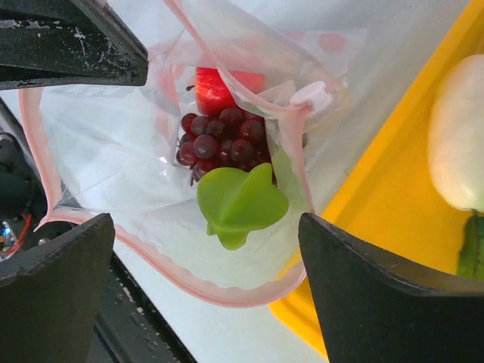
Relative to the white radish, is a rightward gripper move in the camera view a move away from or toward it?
toward

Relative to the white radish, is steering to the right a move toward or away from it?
toward

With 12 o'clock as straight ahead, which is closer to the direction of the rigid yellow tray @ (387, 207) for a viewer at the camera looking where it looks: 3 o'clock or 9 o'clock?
3 o'clock

